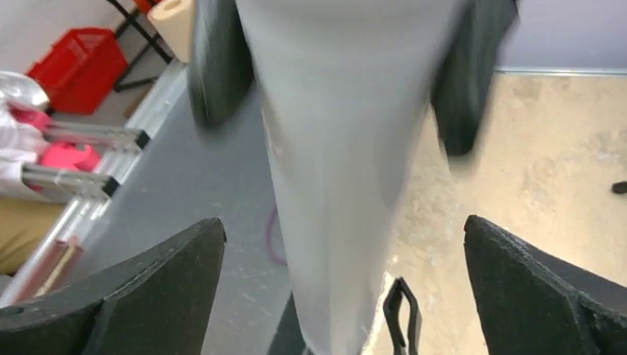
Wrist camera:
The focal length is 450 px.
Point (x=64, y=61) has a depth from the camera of 259.5 cm.
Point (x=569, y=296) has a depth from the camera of 8.4 cm.
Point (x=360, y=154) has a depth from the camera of 9.0 cm.
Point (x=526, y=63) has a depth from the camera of 75.2 cm.
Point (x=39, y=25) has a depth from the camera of 248.1 cm.
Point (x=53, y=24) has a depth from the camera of 255.1 cm.
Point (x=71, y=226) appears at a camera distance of 80.1 cm.
